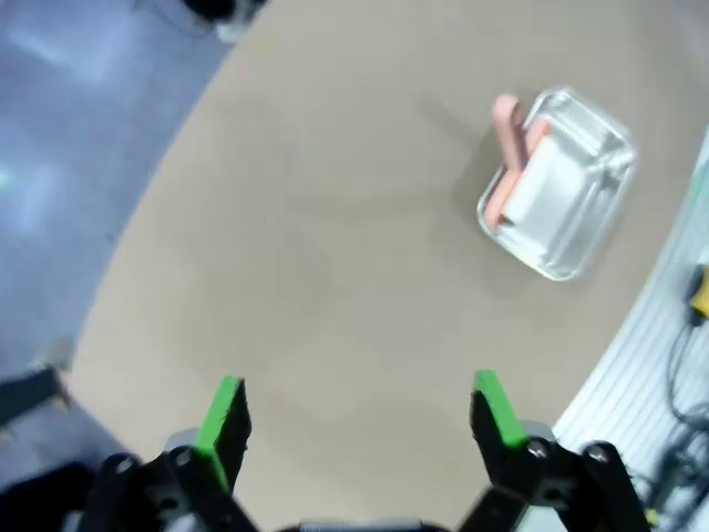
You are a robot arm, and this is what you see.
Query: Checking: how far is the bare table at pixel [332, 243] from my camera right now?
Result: 44.4 centimetres
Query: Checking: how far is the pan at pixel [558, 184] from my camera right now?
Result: 41.5 centimetres
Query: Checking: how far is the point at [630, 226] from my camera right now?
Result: 40.9 centimetres
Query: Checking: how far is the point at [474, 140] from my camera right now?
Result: 42.3 centimetres
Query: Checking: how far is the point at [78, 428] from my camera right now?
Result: 131.9 centimetres
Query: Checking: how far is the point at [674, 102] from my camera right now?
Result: 38.8 centimetres
